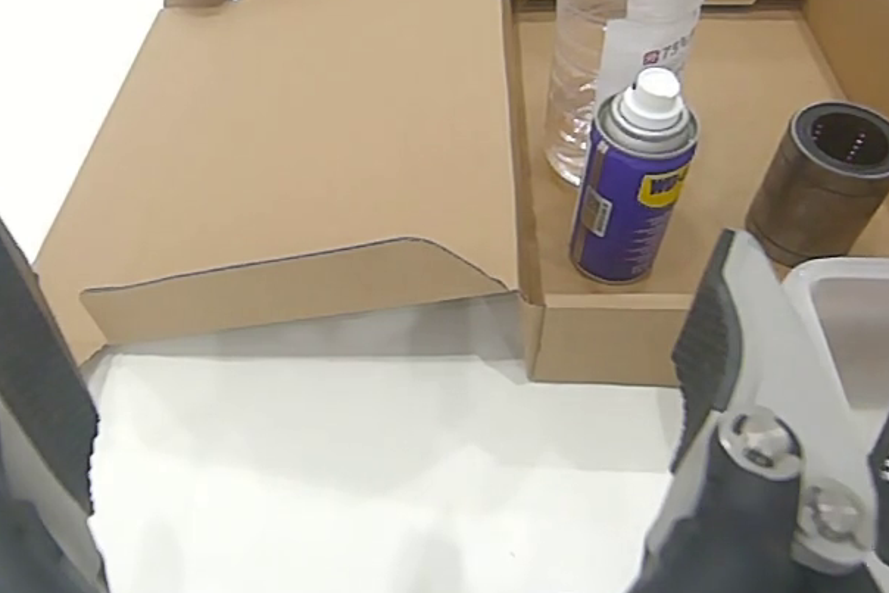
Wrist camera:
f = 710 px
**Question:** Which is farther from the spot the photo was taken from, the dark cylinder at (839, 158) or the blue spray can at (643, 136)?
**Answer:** The dark cylinder.

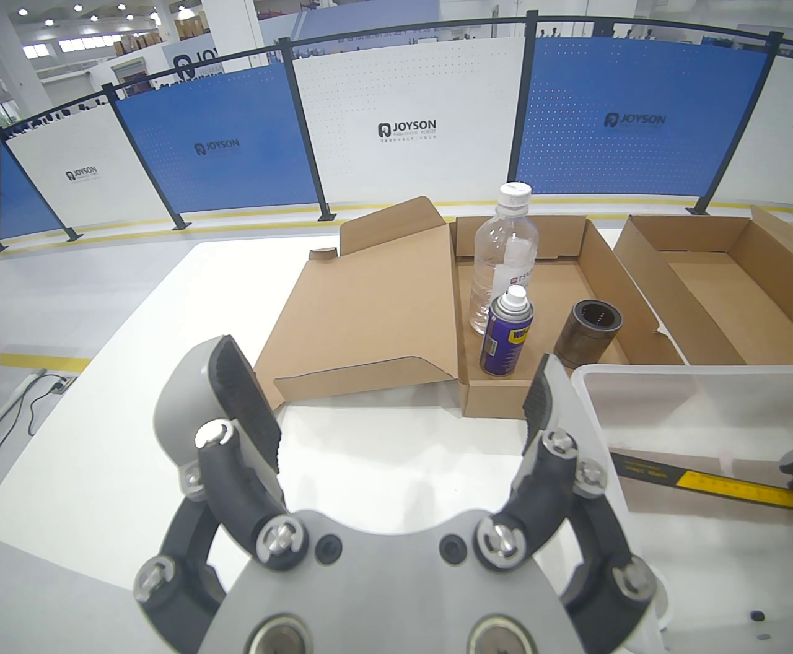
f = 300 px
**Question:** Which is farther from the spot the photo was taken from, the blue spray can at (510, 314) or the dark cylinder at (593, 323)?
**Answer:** The dark cylinder.

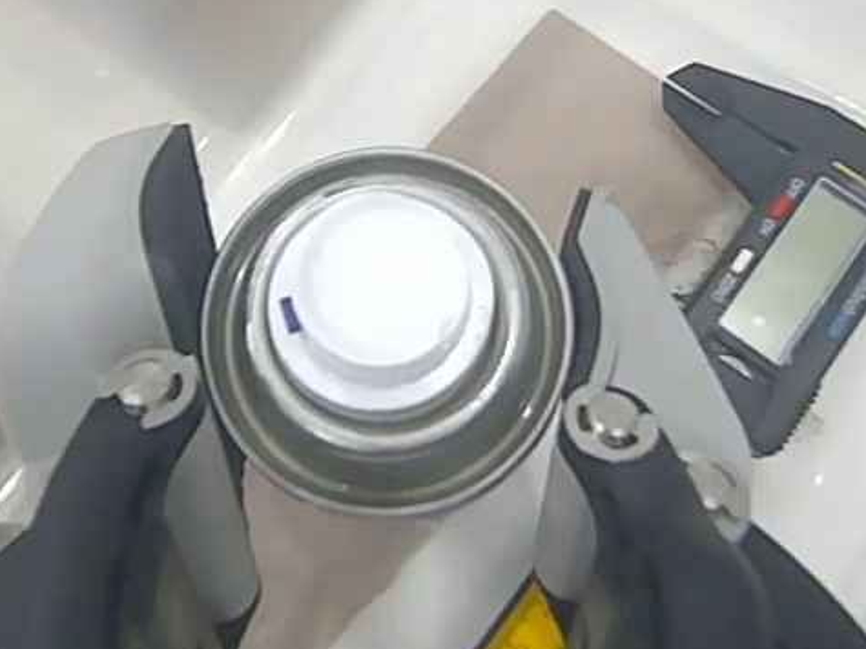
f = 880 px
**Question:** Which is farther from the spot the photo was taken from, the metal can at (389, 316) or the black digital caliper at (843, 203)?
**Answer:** The black digital caliper.

